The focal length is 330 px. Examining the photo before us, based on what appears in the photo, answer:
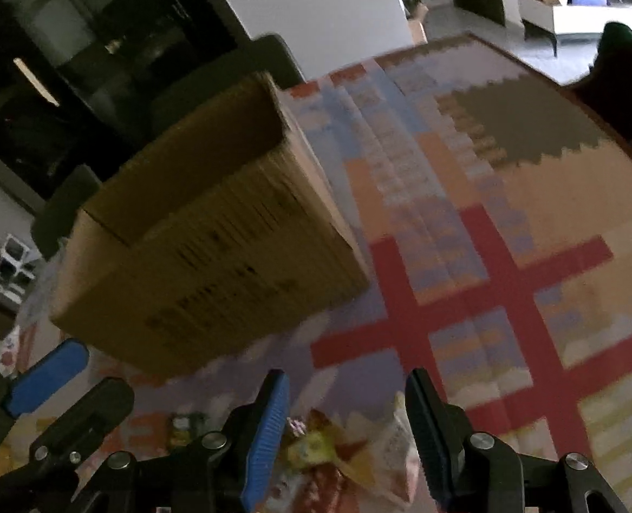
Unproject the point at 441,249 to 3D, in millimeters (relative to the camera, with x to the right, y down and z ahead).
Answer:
(104, -7, 264)

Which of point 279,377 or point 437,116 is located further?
point 437,116

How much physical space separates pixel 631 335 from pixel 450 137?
27.1 cm

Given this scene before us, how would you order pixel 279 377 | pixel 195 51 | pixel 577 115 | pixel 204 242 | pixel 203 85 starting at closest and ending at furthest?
pixel 279 377, pixel 204 242, pixel 577 115, pixel 203 85, pixel 195 51

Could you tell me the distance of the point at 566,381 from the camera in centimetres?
16.6

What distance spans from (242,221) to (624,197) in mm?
326

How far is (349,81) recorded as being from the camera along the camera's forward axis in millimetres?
504

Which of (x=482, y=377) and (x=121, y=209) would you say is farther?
(x=121, y=209)

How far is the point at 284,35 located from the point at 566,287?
1.318 metres

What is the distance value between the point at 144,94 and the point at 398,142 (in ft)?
4.700

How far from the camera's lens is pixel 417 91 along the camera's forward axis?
1.352ft

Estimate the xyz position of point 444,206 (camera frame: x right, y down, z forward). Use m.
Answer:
(0.116, -0.047, 0.287)

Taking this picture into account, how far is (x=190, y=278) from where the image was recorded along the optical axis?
207 mm

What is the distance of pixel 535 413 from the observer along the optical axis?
0.543 feet

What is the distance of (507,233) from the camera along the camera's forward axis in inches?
9.67

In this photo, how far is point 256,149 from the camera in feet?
1.000

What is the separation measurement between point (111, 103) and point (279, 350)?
160.1 cm

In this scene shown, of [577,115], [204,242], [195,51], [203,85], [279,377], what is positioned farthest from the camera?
[195,51]

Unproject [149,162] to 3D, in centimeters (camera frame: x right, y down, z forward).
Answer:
(-16.0, -9.2, 28.3)

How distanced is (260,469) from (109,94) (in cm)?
172.1

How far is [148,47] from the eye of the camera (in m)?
1.105

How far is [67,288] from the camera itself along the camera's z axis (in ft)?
0.759

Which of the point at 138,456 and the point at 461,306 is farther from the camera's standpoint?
the point at 138,456
